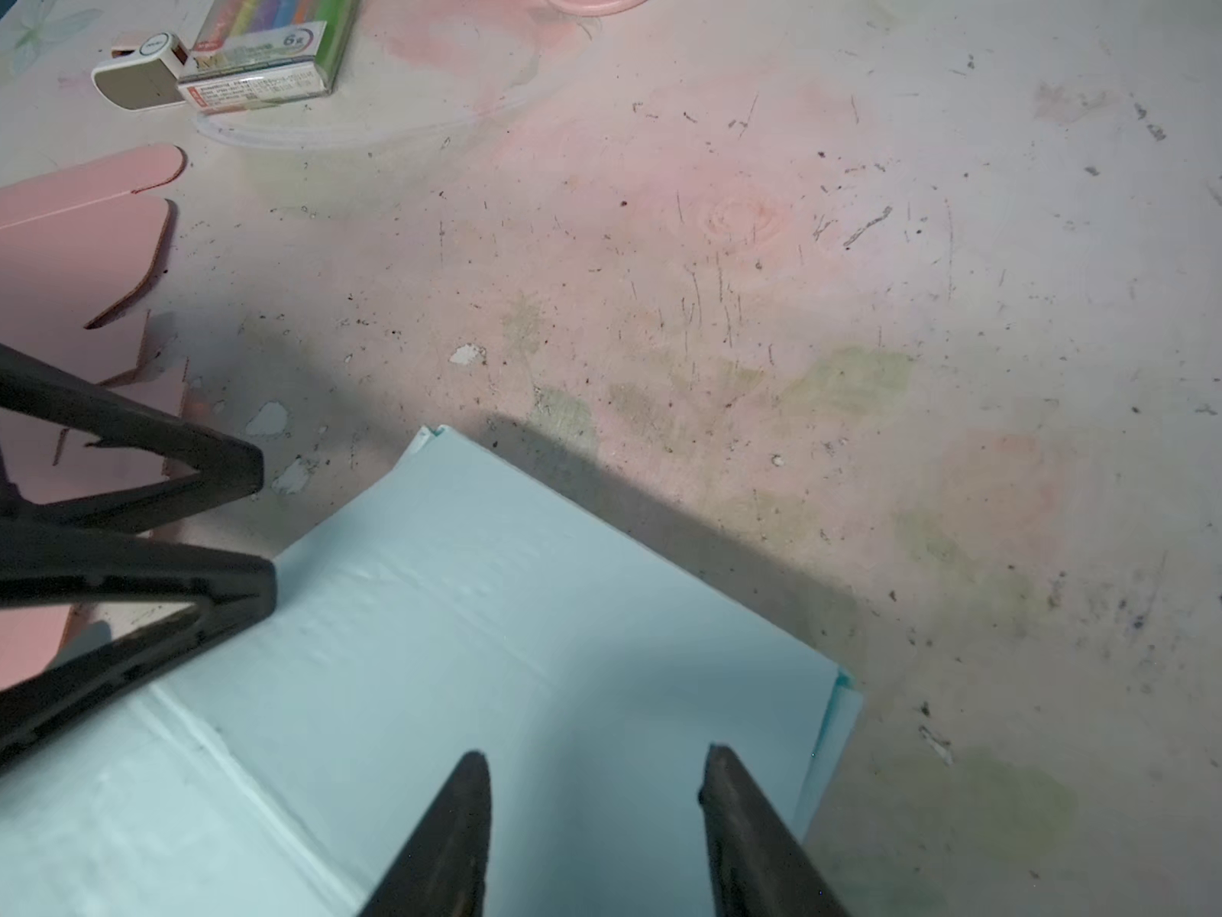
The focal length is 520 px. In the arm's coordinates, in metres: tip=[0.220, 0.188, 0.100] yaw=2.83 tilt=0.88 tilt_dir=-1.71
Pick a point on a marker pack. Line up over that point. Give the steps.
Marker pack: pixel (271, 48)
Spot straight below the gripper: (603, 764)
Offset right in the image ~ -0.211 m
Offset up in the image ~ 0.371 m
Image right, in the arm's axes = (cos(yaw), sin(yaw)) = (cos(2.83), sin(2.83)) = (-0.952, 0.307)
Image up, in the arm's axes = (-sin(yaw), cos(yaw)) = (-0.307, -0.952)
Move = offset right * image right + offset up * image up = -0.211 * (-0.952, 0.307) + 0.371 * (-0.307, -0.952) = (0.087, -0.418) m
Goal = tip + move = (0.220, 0.188) + (0.087, -0.418) = (0.307, -0.230) m
Distance to move = sqrt(0.087**2 + (-0.418)**2) = 0.427 m
Already lined up (within 0.02 m)? 0.427 >= 0.02, so no
